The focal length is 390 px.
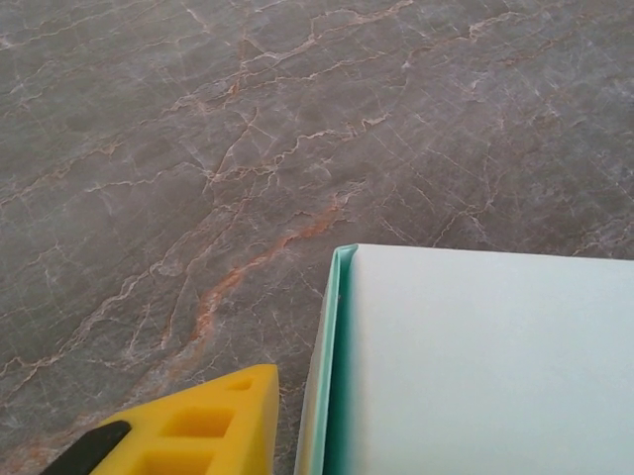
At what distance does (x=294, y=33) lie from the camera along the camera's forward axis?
221 millimetres

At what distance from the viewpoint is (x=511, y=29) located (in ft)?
0.753

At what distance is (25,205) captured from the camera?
0.175 metres

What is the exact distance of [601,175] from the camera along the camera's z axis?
193 mm

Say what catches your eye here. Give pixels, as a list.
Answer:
- box [475,366]

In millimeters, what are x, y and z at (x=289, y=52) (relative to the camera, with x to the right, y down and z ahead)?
(-12, -103, 215)

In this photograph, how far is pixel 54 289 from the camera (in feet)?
0.529

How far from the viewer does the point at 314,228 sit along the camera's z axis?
17.6 cm

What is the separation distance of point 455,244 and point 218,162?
117mm

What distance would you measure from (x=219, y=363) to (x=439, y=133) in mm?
152

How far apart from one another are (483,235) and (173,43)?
192mm

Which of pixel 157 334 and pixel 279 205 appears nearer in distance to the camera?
pixel 157 334

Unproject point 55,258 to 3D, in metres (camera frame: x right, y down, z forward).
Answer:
(-0.110, 0.009, 0.166)

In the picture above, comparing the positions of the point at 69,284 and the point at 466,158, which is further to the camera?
the point at 466,158

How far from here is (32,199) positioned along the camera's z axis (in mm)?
176

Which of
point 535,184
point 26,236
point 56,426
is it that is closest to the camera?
point 56,426

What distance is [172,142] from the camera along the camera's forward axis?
0.190 meters
